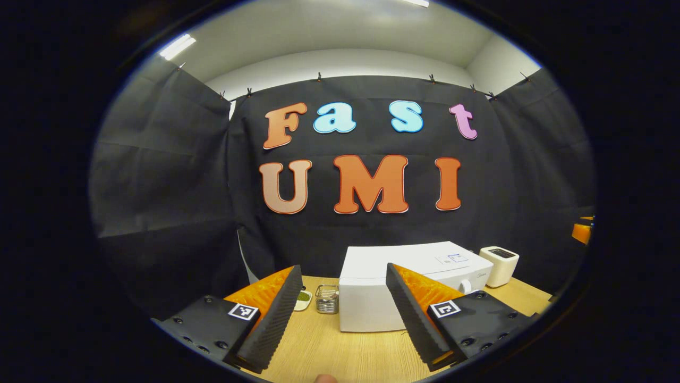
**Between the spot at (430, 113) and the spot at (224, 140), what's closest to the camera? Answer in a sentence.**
The spot at (430, 113) is nearer the lens.

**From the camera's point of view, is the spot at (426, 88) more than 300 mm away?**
yes

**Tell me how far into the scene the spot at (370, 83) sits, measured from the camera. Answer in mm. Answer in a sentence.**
That's 848 mm.

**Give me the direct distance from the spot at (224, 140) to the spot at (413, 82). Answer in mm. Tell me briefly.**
Best guess: 1318 mm.

